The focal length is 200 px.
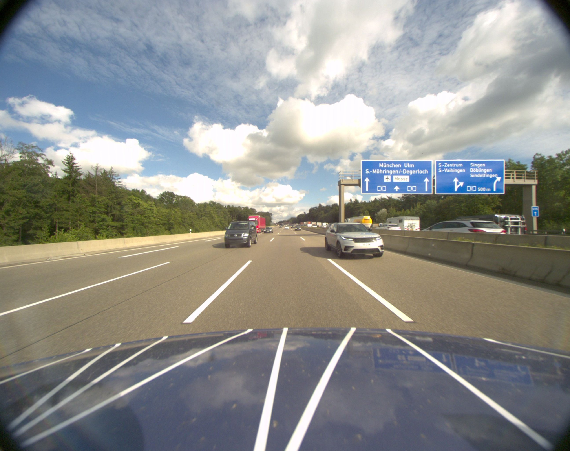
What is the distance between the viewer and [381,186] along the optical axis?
991 inches

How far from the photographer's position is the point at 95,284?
247 inches

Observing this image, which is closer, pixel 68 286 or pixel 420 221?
pixel 68 286

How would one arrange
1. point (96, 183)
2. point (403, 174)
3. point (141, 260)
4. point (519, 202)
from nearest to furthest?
point (141, 260), point (403, 174), point (519, 202), point (96, 183)

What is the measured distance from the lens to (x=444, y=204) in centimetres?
4707

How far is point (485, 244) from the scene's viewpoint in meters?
7.59

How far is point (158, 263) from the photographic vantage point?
9790mm

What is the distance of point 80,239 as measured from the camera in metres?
33.5

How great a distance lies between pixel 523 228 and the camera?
40.2ft

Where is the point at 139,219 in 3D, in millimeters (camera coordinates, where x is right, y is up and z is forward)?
(-38559, 2180, 52645)

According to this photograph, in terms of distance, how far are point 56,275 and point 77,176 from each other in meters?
58.1

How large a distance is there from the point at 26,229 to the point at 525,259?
5934 cm

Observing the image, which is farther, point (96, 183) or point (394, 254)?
point (96, 183)

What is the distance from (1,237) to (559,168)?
77634 millimetres

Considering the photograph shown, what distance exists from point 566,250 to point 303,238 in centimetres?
1998

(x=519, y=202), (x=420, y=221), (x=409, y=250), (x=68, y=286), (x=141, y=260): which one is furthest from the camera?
(x=519, y=202)

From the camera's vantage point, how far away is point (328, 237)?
11.7 m

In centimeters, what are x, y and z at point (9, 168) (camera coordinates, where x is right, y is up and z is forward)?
(-3852, 827, 2785)

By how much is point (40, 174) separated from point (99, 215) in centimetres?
1061

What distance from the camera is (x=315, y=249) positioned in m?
13.3

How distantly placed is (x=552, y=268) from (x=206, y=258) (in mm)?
12138

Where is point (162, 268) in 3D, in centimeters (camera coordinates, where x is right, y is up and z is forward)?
(-521, -171, 846)

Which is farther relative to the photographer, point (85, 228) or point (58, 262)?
point (85, 228)
